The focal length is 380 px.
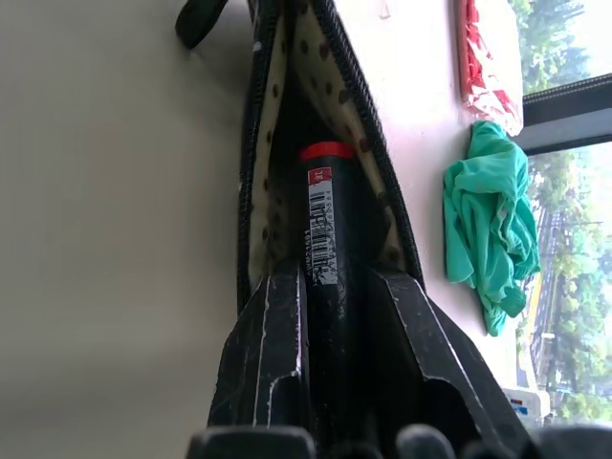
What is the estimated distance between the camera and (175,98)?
0.126 metres

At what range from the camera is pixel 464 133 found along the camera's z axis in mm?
386

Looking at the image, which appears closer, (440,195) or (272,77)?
(272,77)

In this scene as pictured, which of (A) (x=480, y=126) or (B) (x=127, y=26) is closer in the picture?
(B) (x=127, y=26)

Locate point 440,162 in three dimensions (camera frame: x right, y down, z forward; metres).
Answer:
(0.118, -0.057, 0.320)

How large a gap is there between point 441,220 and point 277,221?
24.2 centimetres

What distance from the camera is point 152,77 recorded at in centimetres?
12.1

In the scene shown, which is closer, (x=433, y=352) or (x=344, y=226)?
(x=433, y=352)

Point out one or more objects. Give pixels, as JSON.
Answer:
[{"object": "flat black fabric grid pouch", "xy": [287, 144]}]

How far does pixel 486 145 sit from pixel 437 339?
34.0cm

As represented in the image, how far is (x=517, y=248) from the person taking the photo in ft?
1.133

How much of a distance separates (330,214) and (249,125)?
0.034 metres

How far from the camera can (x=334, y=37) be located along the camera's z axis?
9.0 centimetres

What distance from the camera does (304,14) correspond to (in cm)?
9.5

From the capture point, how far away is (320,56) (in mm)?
92

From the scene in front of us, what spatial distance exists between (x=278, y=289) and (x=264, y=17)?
70 millimetres

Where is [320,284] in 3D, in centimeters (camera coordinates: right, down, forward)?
(0.5, 1.3, 8.7)

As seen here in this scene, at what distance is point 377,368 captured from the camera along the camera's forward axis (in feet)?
0.246
